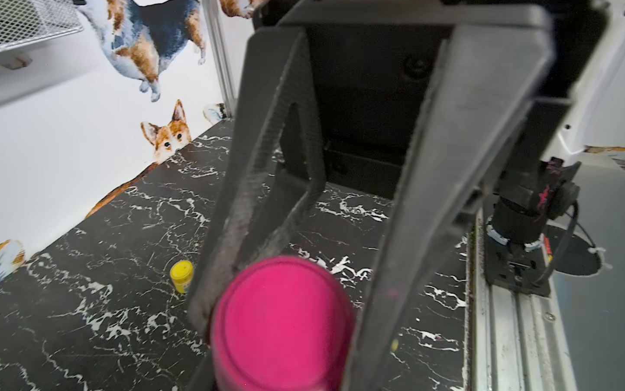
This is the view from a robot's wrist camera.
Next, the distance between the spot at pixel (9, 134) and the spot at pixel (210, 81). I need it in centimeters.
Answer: About 52 cm.
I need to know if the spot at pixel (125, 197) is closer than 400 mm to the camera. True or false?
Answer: False.
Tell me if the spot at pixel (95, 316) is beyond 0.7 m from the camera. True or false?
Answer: False.
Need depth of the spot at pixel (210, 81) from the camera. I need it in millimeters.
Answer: Estimated at 867 mm.
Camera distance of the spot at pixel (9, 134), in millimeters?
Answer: Somewhere near 465 mm.
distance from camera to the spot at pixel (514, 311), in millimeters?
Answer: 416 mm, roughly.
